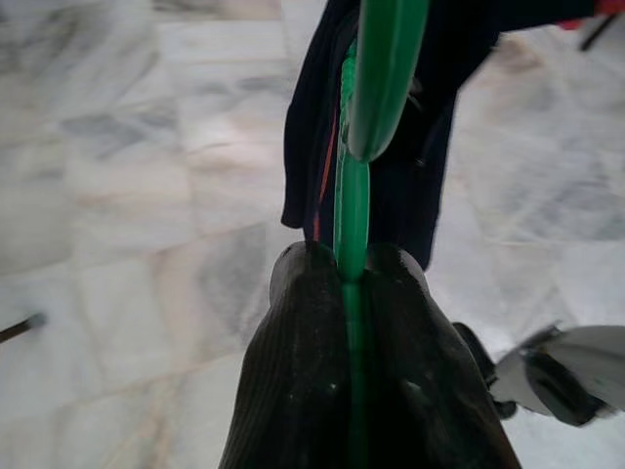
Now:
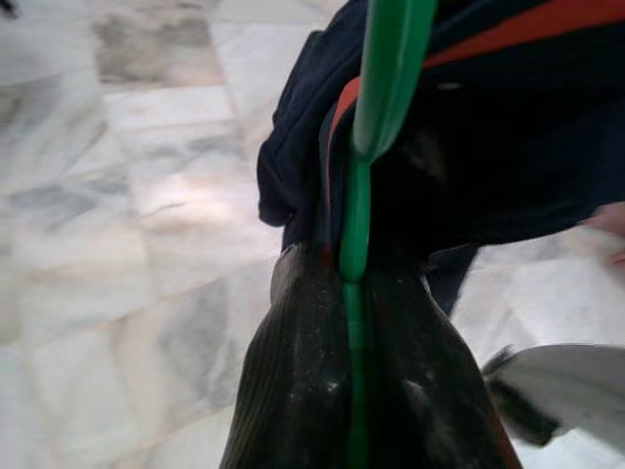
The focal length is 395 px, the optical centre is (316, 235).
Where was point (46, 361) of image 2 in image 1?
[92, 282]
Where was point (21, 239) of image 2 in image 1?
[73, 165]
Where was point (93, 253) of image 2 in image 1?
[139, 185]
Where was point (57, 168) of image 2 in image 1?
[108, 97]
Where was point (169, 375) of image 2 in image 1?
[204, 310]
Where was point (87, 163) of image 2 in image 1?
[137, 94]
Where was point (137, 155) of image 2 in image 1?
[186, 90]
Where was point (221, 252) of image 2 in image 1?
[263, 196]
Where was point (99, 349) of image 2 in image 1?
[140, 277]
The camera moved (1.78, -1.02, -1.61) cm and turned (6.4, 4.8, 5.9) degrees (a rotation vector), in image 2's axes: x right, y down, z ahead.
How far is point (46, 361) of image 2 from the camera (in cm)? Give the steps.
Match in image 1: (92, 282)
Lens distortion: small
Without the rotation = (92, 282) rotated by (-6.4, -4.8, -5.9) degrees = (49, 358)
Shift in x = 49 − 46 = 3 px, too small to triangulate
Estimated depth ≈ 76.4 cm
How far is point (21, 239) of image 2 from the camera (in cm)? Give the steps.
Match in image 1: (73, 165)
Lens distortion: small
Without the rotation = (73, 165) rotated by (-6.4, -4.8, -5.9) degrees = (24, 235)
Shift in y = 235 − 239 = -4 px, too small to triangulate
Estimated depth ≈ 82.5 cm
